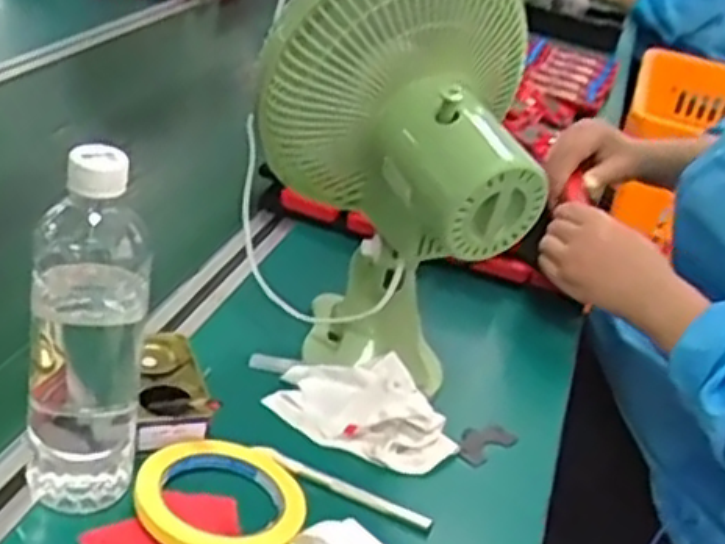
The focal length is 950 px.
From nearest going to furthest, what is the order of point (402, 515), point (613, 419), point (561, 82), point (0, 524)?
point (0, 524) < point (402, 515) < point (613, 419) < point (561, 82)

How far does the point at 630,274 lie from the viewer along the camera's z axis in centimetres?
84.8

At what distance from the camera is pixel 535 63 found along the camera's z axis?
155.1 centimetres

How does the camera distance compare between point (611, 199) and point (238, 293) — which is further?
point (611, 199)

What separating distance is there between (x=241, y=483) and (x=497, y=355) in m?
0.31

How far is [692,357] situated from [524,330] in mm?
162

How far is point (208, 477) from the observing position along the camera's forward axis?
2.022 feet

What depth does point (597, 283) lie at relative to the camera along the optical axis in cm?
83.9

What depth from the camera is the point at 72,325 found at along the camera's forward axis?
526 millimetres

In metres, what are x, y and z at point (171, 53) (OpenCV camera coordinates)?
(-0.304, -0.345, 1.508)

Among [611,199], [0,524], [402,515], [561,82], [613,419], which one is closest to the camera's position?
[0,524]

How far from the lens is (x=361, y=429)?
67.2 cm

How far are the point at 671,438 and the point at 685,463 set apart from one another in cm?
2.6

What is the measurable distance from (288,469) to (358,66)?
0.27 m

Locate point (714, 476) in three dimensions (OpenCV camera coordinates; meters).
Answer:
(0.329, 0.191, 0.892)

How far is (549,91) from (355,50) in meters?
0.97

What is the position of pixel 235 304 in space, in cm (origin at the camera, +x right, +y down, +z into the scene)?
(-10.9, 2.8, 81.4)

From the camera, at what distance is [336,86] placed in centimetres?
64.0

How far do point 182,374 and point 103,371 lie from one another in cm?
12.2

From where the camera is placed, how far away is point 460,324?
845mm

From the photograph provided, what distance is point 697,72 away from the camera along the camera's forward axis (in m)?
2.04

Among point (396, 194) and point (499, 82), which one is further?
point (499, 82)

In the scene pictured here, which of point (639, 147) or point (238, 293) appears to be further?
point (639, 147)
